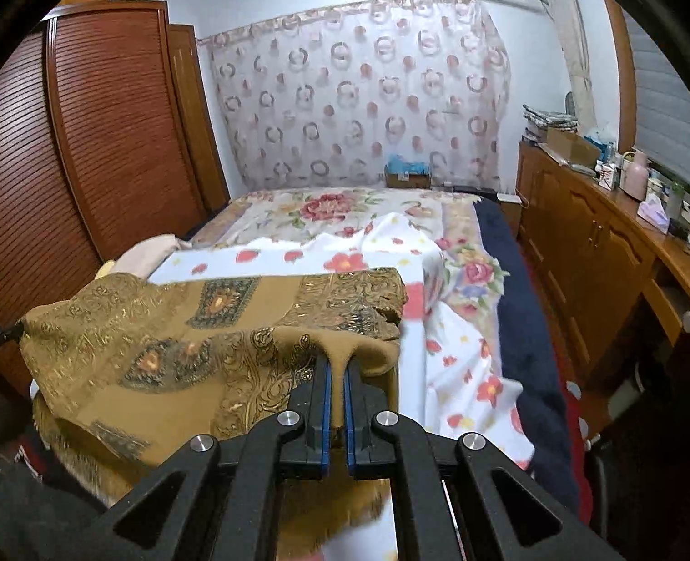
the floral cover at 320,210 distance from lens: 1.39m
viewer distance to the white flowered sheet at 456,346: 0.55m
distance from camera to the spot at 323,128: 1.94m
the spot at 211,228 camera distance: 1.30m
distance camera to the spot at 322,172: 2.17m
